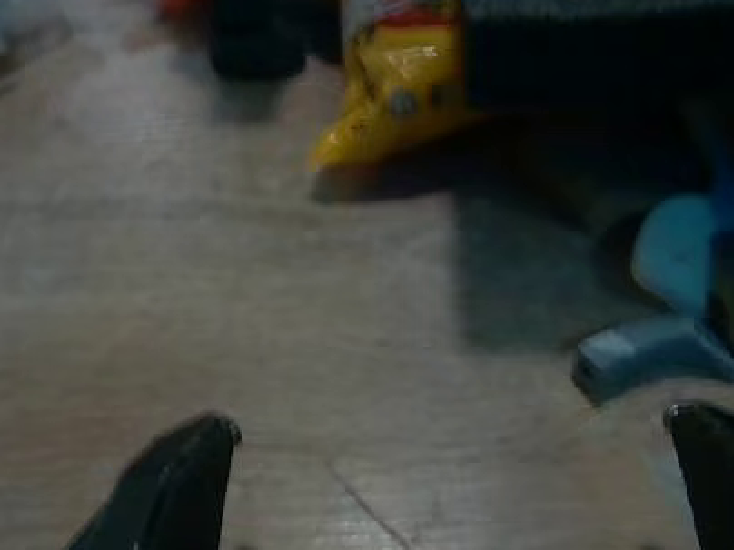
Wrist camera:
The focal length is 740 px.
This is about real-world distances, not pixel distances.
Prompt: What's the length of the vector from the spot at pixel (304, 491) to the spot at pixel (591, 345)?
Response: roughly 6.3 cm

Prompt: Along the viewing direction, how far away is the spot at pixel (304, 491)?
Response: roughly 13.3 cm

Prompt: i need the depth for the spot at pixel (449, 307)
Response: roughly 16.2 cm

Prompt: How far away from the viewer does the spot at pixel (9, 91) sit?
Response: roughly 23.7 cm

